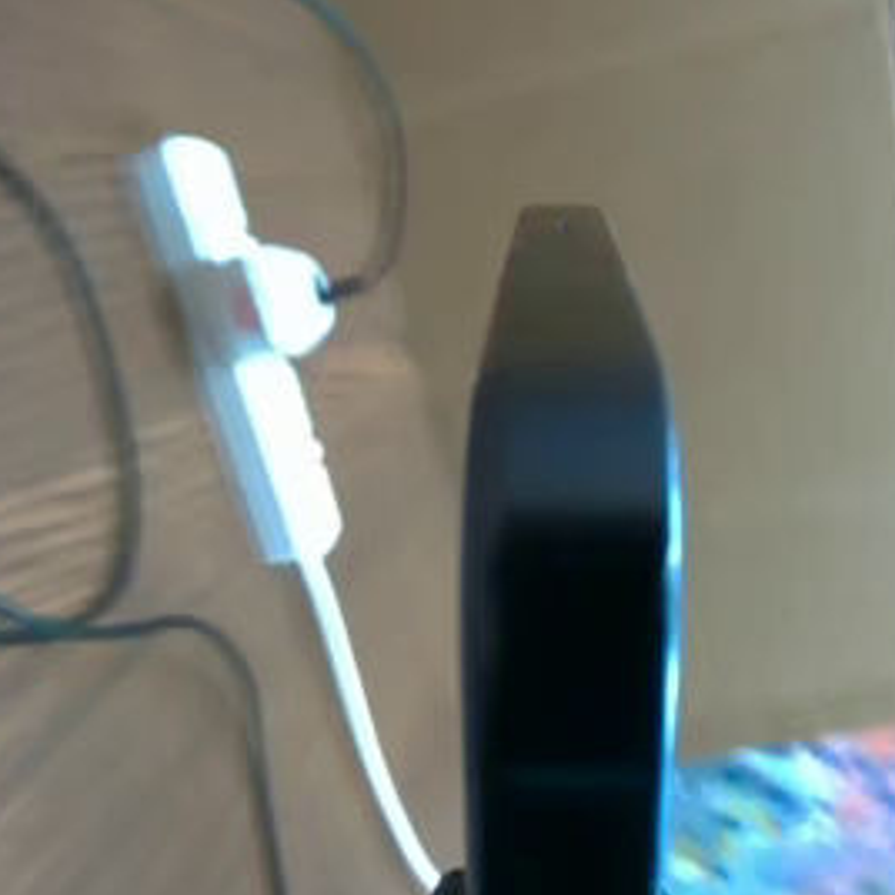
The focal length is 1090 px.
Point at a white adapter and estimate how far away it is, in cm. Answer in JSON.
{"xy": [258, 318], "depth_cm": 49.7}
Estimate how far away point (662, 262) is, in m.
0.877
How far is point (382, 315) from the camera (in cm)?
84.6
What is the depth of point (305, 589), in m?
0.591
